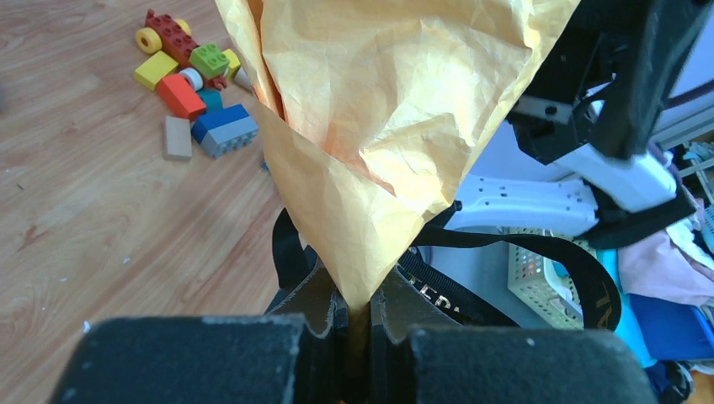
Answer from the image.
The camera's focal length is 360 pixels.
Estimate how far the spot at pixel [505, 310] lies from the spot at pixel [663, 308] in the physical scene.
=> Around 38.6cm.
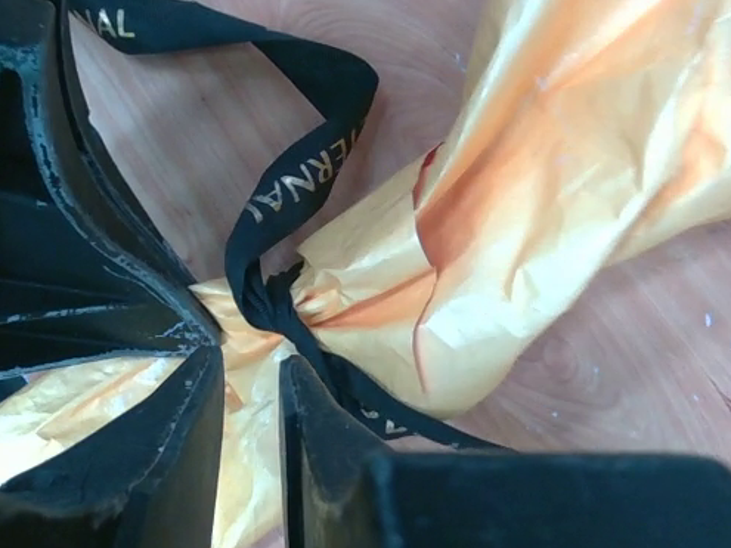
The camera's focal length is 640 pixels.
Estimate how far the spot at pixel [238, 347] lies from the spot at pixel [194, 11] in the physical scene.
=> Around 11.7cm.
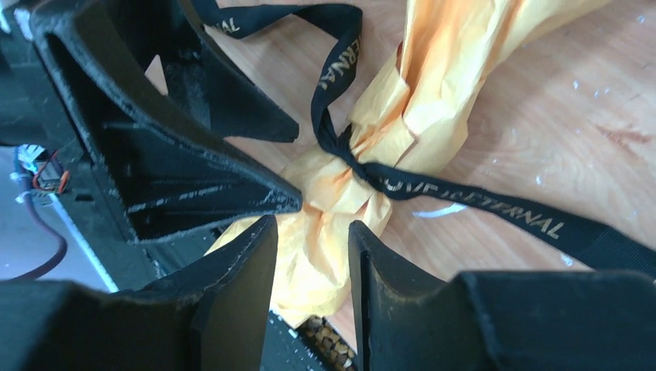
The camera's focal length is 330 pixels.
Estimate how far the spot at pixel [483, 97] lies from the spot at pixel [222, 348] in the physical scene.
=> Around 19.0cm.
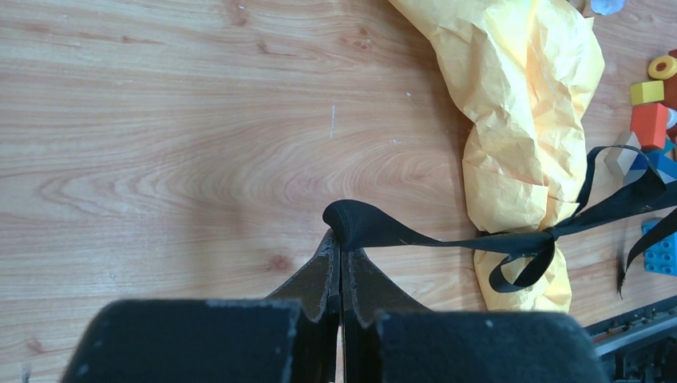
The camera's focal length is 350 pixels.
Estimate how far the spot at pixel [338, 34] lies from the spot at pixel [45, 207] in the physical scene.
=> Around 20.5cm.
